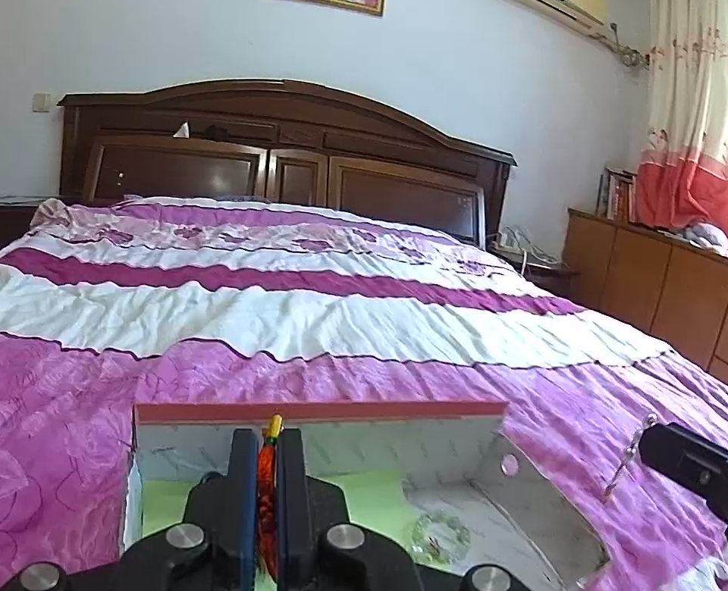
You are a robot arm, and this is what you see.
I'd like the distance from the camera to pixel 614,248. In meters, please. Answer in JSON.
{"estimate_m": 2.03}
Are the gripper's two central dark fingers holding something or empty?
Holding something
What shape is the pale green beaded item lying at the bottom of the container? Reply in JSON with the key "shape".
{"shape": "ring"}
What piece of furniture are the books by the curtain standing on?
The books are standing on the wooden cabinet.
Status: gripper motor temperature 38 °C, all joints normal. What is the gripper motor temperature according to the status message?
The gripper motor temperature is 38 °C.
